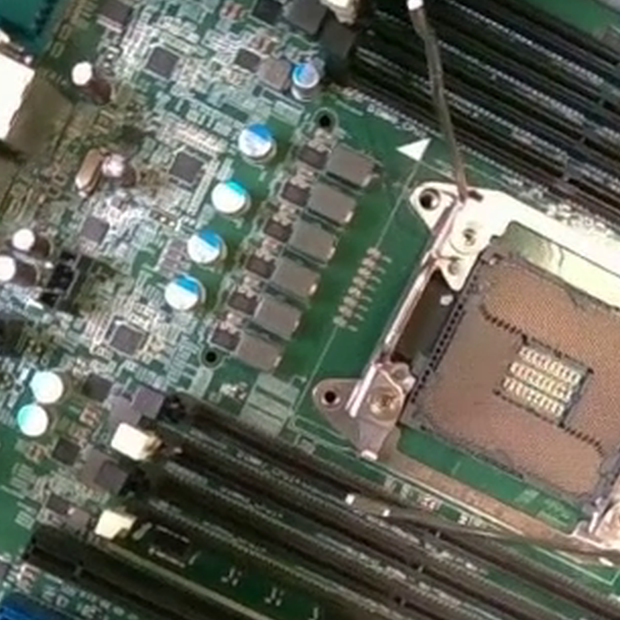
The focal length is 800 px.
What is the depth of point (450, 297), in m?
0.207
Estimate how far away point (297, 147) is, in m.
0.204
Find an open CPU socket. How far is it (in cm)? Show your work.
Location: (541, 366)
Edges: (502, 470), (619, 235)
Size in the image = sqrt((619 - 502)^2 + (470 - 235)^2) = 263 px
Physical size: about 6.8 cm
Depth = focal length * physical size / size in the image = 800 * 6.8 / 263 = 20.7 cm
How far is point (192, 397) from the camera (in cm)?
20.7
